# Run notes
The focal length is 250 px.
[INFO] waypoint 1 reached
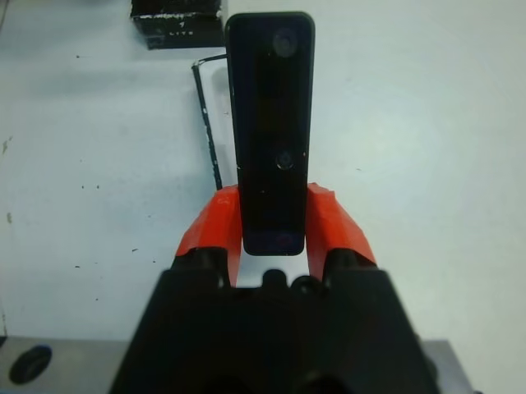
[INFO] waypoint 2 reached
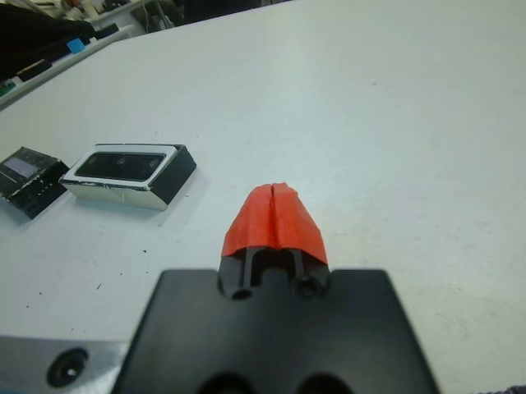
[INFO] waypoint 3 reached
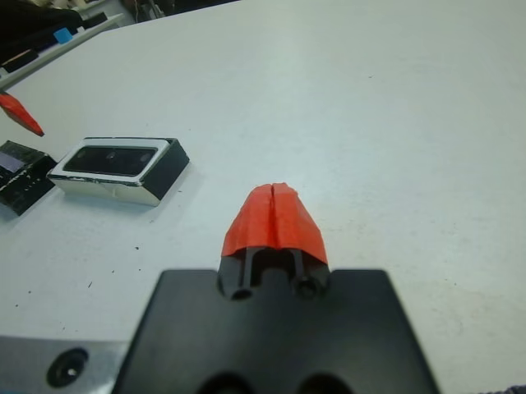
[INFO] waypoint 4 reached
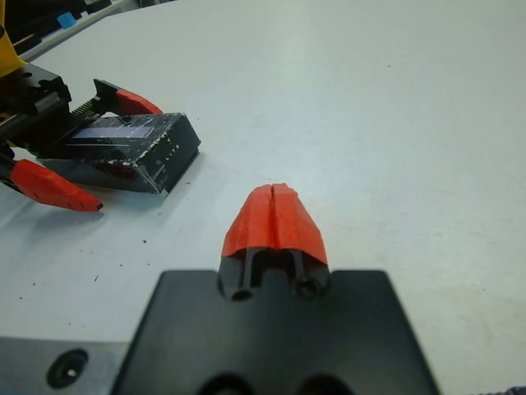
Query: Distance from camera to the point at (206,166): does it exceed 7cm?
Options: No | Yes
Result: Yes
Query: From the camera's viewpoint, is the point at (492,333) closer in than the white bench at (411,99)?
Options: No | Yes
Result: Yes
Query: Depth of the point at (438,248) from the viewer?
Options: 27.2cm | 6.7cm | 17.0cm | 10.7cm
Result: 10.7cm
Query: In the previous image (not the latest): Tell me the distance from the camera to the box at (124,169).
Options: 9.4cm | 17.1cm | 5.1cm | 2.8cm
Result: 17.1cm
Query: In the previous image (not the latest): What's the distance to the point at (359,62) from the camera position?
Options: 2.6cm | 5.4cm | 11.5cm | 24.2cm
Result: 24.2cm
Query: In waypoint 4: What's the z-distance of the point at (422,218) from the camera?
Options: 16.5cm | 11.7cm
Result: 11.7cm
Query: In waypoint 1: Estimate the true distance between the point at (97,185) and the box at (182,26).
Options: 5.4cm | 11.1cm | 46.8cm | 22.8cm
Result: 11.1cm
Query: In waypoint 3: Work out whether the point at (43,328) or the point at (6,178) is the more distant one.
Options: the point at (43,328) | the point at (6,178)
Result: the point at (6,178)
